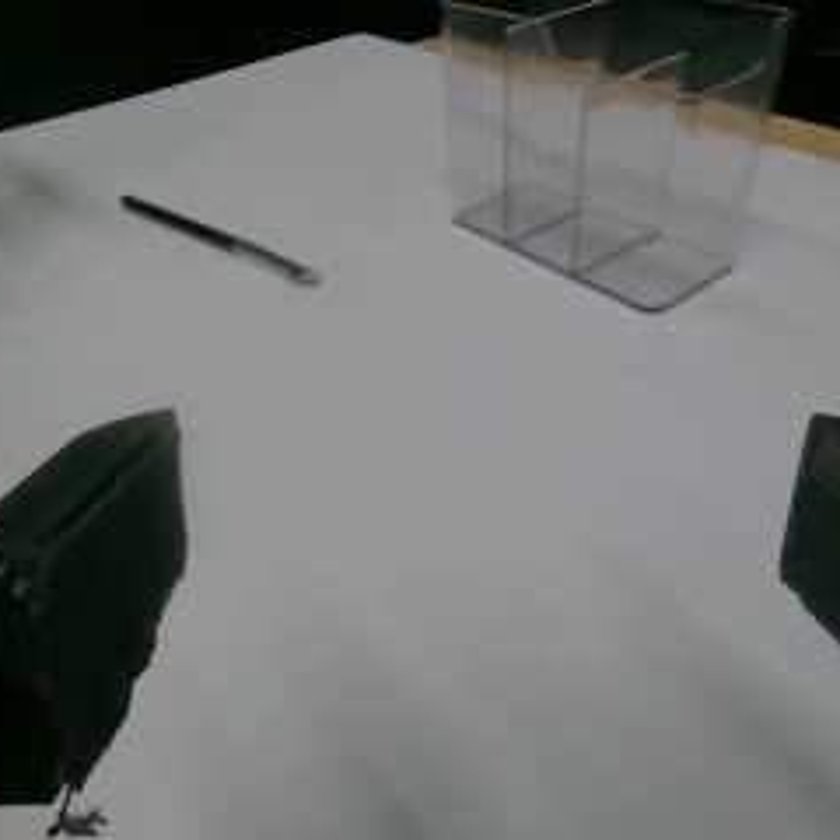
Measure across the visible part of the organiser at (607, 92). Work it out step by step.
Real size ~ 13.2 cm
Opposite edges: (449, 155), (757, 155)
Size in the image = 757 - 449 = 308 px
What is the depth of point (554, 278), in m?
0.335
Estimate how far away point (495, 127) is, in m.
0.327
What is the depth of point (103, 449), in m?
0.082
